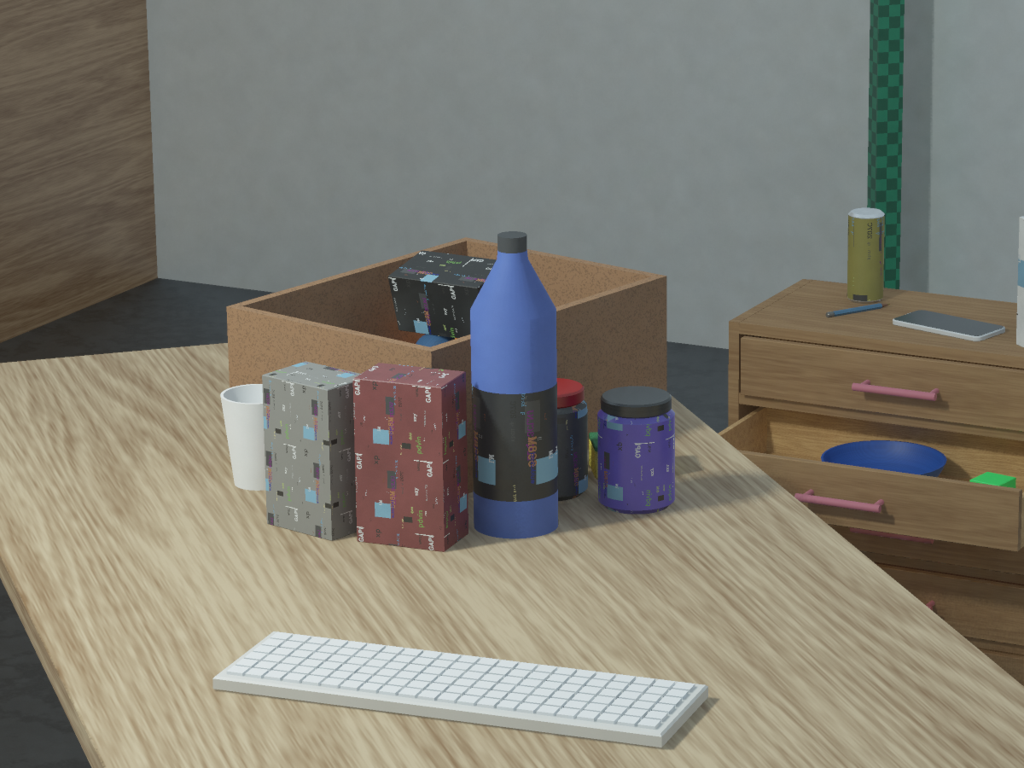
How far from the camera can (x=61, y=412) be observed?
13.728 ft

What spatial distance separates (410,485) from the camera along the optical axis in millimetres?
3678

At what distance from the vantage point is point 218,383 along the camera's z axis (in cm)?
429.2

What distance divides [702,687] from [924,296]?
2.17 m

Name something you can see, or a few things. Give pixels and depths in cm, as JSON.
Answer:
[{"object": "box", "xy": [438, 292], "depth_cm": 401.6}]

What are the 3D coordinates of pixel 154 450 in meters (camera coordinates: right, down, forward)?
(-0.400, 0.074, 4.037)

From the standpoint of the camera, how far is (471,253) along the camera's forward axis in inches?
167.16

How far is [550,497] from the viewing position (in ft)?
12.24

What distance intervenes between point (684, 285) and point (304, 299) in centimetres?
312.3

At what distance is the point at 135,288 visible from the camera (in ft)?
25.00

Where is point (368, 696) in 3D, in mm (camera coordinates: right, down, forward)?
(-129, 282, 3257)

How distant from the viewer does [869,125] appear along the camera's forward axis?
21.871 feet

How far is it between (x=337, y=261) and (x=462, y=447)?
149.86 inches

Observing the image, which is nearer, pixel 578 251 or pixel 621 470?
pixel 621 470

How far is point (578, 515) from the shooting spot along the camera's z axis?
3.79m

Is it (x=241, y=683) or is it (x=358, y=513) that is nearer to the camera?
(x=241, y=683)

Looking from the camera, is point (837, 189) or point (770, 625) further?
point (837, 189)

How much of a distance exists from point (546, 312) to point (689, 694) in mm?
564
